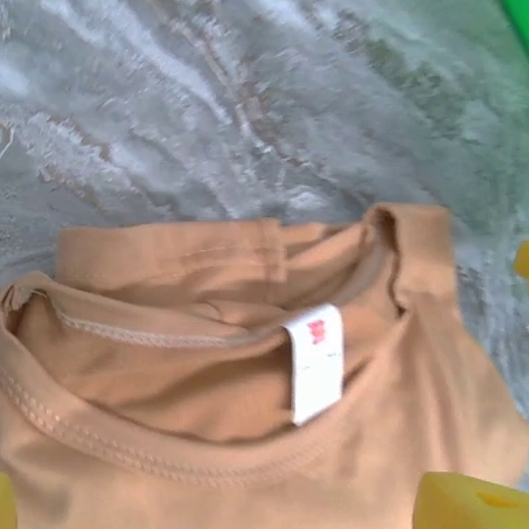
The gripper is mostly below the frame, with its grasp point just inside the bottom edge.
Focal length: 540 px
To aim directly at the cloth at (x=179, y=506), the end effector must shift, in its own camera frame, down.
The cloth at (x=179, y=506) sits 15.8cm from the camera.
The white label is located 9.4cm from the end effector's fingertips.
